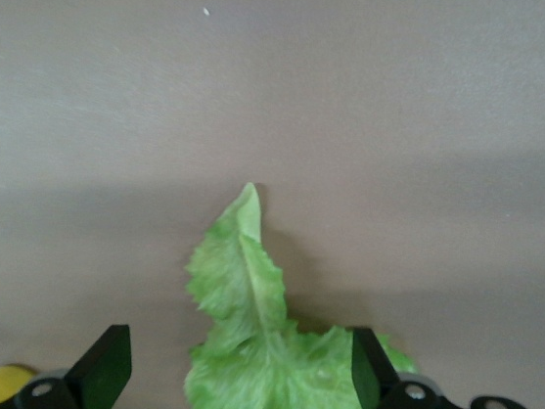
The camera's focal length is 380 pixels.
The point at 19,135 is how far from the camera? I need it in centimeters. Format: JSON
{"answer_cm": 21.2}
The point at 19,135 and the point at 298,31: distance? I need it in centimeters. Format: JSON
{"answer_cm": 16.6}
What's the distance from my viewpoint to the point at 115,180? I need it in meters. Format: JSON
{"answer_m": 0.209}
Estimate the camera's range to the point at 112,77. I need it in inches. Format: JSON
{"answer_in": 7.8}
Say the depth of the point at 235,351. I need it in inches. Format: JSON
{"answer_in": 8.0}
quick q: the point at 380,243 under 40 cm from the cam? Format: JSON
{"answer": true}
